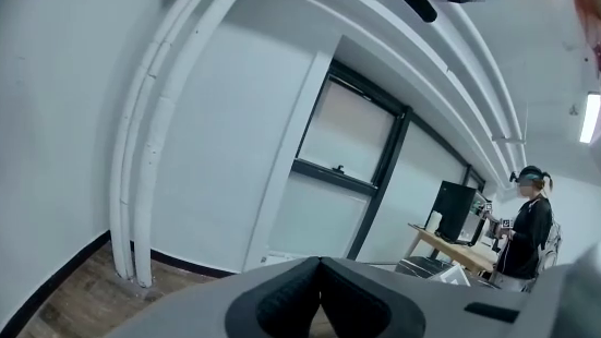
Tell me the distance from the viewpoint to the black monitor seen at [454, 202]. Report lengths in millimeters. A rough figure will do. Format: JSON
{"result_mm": 1172}

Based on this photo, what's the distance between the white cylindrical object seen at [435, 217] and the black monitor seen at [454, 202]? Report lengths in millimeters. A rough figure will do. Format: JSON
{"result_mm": 218}

